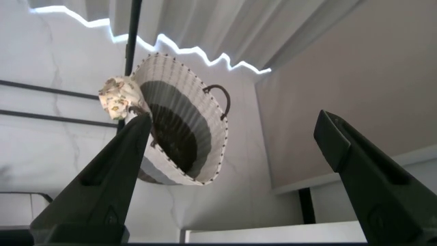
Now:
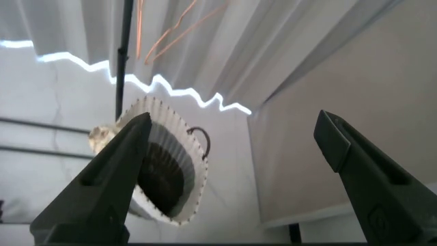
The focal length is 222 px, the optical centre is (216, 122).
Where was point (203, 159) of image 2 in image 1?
[222, 119]
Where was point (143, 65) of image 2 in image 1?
[147, 24]
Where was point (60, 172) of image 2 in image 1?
[64, 138]
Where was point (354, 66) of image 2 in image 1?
[377, 22]
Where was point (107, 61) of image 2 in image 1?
[107, 19]
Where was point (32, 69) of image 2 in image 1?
[22, 26]
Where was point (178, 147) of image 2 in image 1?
[191, 109]
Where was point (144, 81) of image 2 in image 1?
[148, 41]
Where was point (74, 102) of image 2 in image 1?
[73, 64]
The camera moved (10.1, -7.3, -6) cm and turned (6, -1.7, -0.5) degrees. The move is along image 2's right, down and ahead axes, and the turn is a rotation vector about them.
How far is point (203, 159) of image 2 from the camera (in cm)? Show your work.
Same point in image 1: (222, 119)
Lens distortion: small
Corrected for the turn = (222, 119) rotated by (-6, 1.7, 0.5) degrees = (229, 142)
Disparity in x = 229 - 203 = 26 px
Pixels from centre = 229 - 216 = 13 px
Depth = (focal length × move right - pixels from centre × move ahead) / disparity = (222 × 10.1 - 13 × (-6)) / 26 = (2242.2 - (-78)) / 26 = 2320.2 / 26 = 89.2 cm
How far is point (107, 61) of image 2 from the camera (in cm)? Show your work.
Same point in image 1: (107, 19)
Lens distortion: small
Corrected for the turn = (107, 19) rotated by (-6, 1.7, 0.5) degrees = (120, 46)
Disparity in y = 46 - 61 = -15 px
Pixels from centre = 46 - 122 = -76 px
Depth = (focal length × move down - pixels from centre × move ahead) / disparity = (222 × (-7.3) - (-76) × (-6)) / (-15) = (-1620.6 - 456) / (-15) = -2076.6 / (-15) = 138.4 cm
